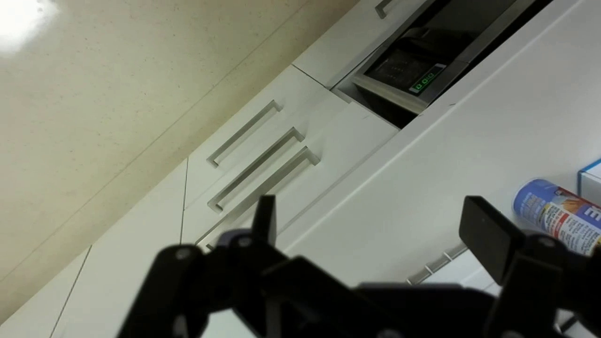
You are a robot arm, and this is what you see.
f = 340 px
1. Distance of the counter at (451, 173) from the lens, in millimeters? Answer in JSON.
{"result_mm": 467}
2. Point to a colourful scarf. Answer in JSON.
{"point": null}
3. Pixel (19, 249) vs the blue spray can: is the first one nearer the camera? Answer in JSON.
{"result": false}
